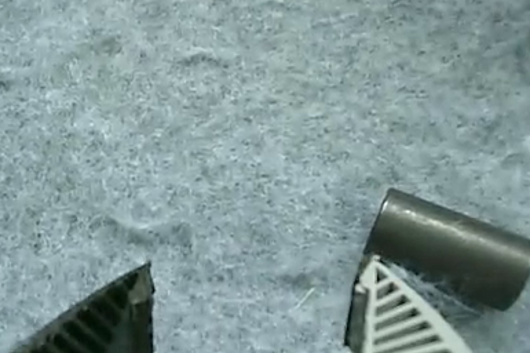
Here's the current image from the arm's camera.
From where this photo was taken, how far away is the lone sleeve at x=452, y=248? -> ~14.1 cm
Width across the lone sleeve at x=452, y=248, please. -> ~1.8 cm
